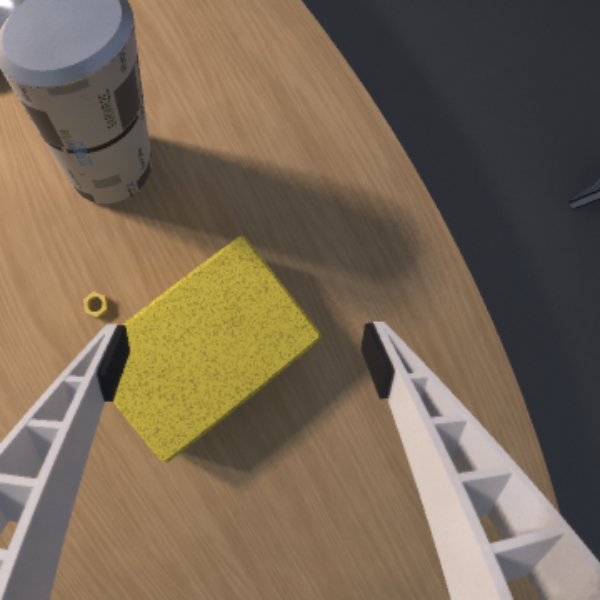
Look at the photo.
The nut sits 15.3 centimeters from the gripper's fingertips.
In the eye-in-hand camera, the up/down gap between the gripper's aim and the can is 6.1 centimeters up.
To bring the tool in line with the sponge, nudge it left.
The in-plane displacement between the gripper axis and point (247, 142) amounts to 0.2 centimeters right and 2.0 centimeters up.
Lining my fingers up with the can takes a sideways move of 5.6 centimeters left.
For pointing at the sponge, the required shift in the wrist image is down.
